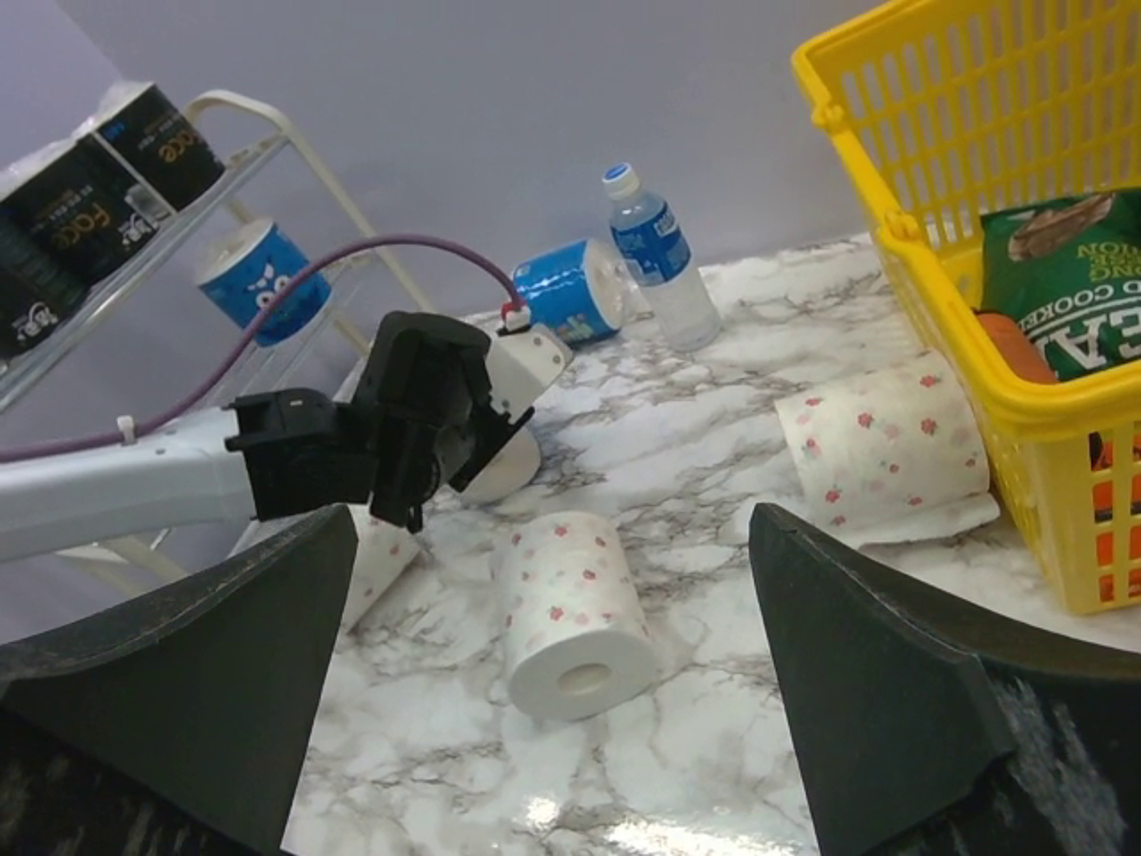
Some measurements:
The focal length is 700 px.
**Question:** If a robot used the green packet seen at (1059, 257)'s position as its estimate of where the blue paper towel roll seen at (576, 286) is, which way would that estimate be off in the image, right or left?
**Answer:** Right.

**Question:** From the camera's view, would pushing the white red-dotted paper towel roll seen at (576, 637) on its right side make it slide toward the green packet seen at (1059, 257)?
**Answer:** No.

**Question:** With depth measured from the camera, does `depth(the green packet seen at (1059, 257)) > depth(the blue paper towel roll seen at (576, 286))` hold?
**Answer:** No.

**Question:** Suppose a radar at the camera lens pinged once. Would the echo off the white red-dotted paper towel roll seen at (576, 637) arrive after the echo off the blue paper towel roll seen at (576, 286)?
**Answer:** No.

